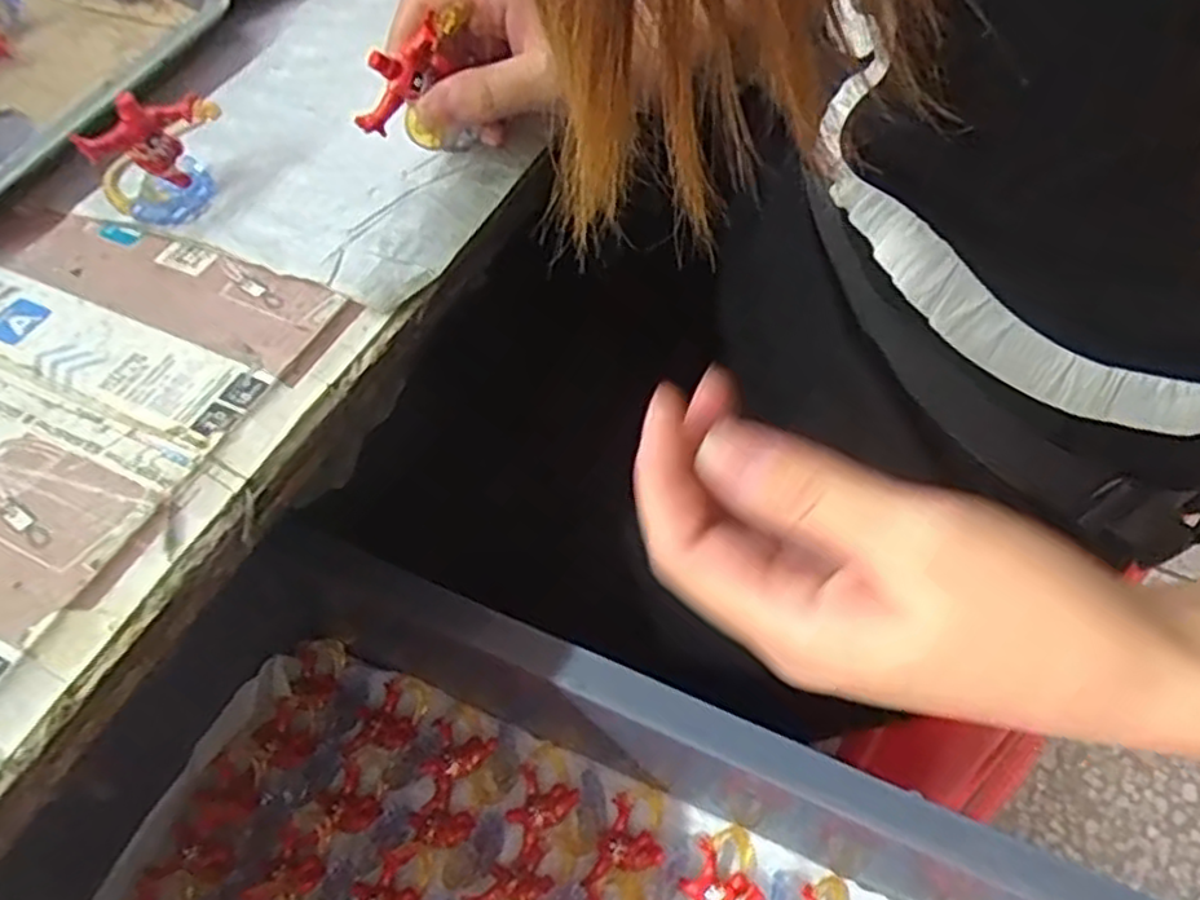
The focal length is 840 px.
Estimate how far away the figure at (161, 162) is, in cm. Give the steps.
Endpoints: (70, 137), (213, 194)
True size ≈ 6.2 cm
Apparent size = √((213 - 70)² + (194 - 137)²) = 154 px
Distance = focal length × true size / apparent size = 840 × 6.2 / 154 = 33.8 cm
